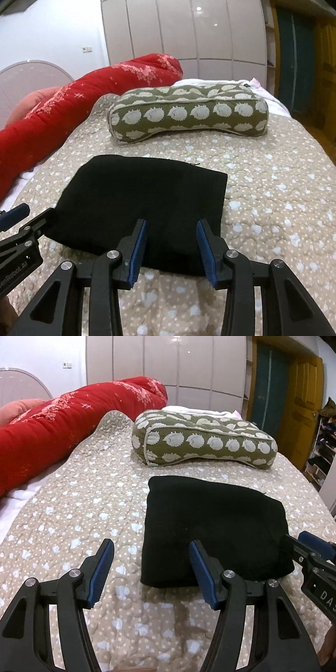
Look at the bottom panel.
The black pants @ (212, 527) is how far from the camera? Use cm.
18.1

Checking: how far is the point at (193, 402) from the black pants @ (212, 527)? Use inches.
80.0

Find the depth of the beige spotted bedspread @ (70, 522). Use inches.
8.7

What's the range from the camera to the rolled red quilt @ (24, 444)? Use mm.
234

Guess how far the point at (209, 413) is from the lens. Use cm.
101.6

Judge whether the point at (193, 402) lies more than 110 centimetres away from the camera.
yep

